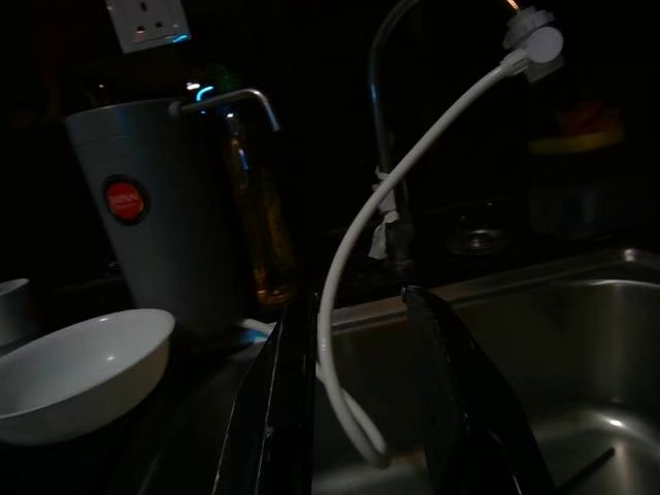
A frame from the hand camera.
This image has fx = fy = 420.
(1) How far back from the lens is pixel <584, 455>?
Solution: 18.0 inches.
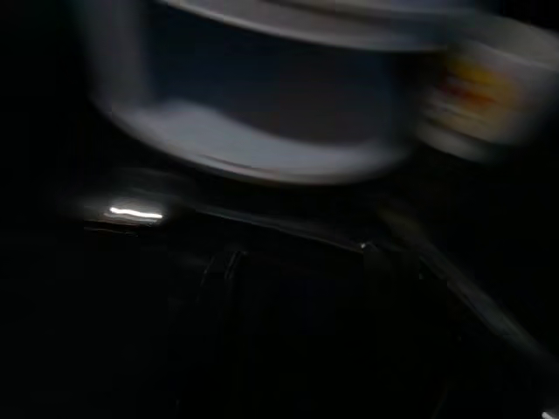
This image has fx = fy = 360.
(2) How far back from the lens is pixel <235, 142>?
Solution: 11.6 inches.
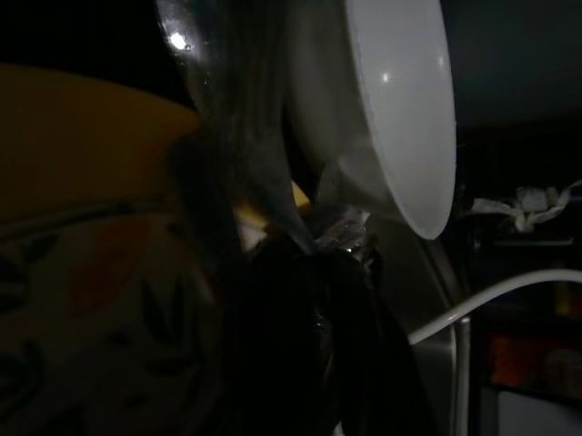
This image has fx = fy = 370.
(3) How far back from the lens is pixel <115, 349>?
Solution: 2.8 inches.
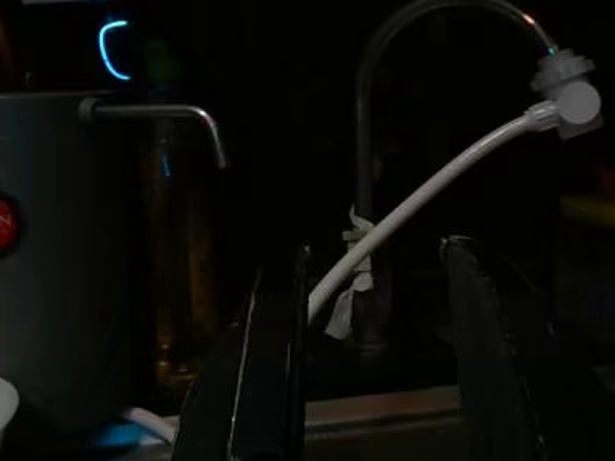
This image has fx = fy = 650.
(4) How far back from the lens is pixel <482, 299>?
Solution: 3.5 inches.
